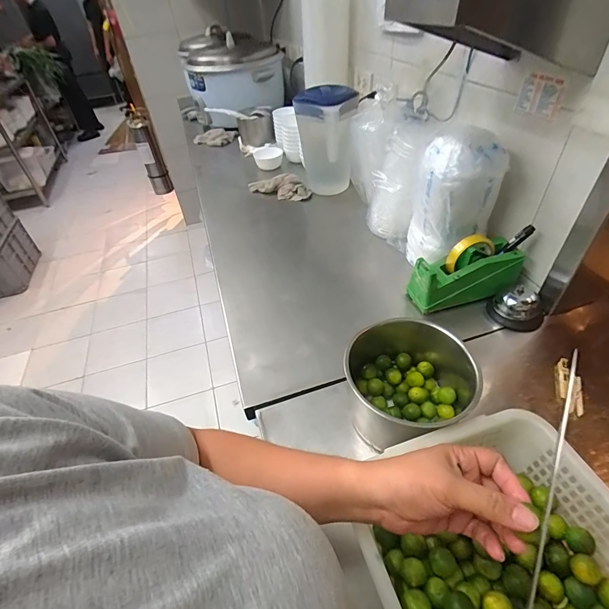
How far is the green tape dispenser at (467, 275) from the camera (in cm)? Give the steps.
Edges: (406, 287), (524, 255)
True span ≈ 24.3 cm
Span in pixels = √((524 − 406)² + (287 − 255)²) = 122 px
Focal length ≈ 350 px
Depth = focal length × true span ÷ span in pixels = 350 × 24.3 ÷ 122 = 69.7 cm
